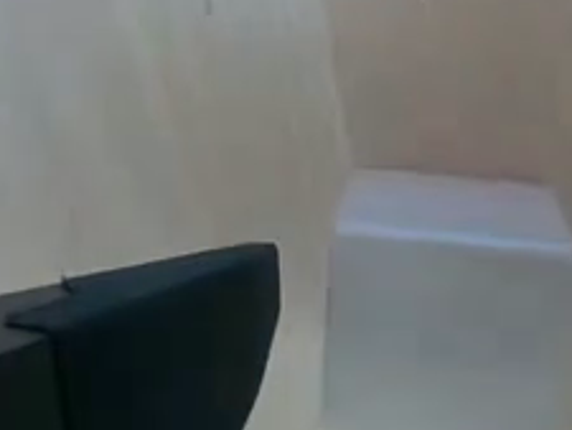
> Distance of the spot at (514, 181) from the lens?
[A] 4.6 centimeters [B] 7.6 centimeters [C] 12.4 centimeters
[C]
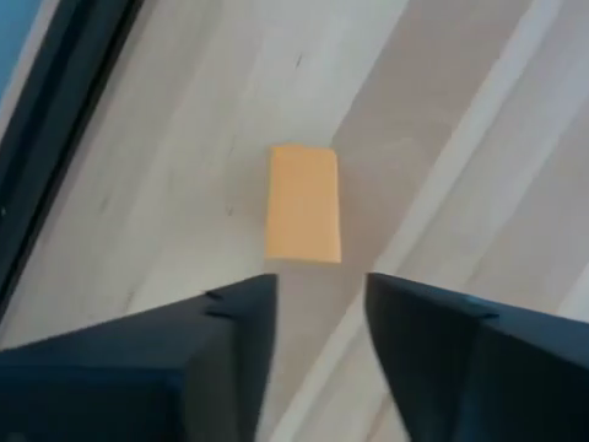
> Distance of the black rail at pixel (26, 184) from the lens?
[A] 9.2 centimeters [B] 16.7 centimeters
[B]
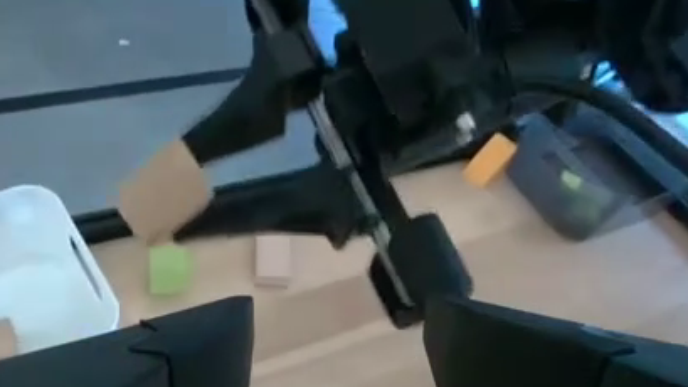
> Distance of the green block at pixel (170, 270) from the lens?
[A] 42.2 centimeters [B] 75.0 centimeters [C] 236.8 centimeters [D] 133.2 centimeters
[A]
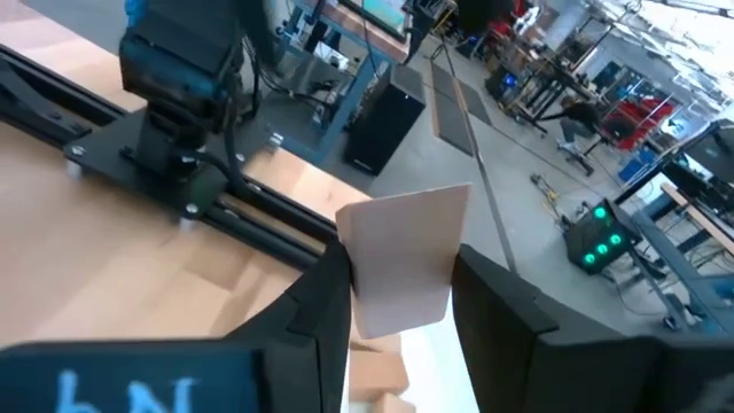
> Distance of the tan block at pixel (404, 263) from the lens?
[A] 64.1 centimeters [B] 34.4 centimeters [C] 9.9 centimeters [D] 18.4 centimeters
[C]
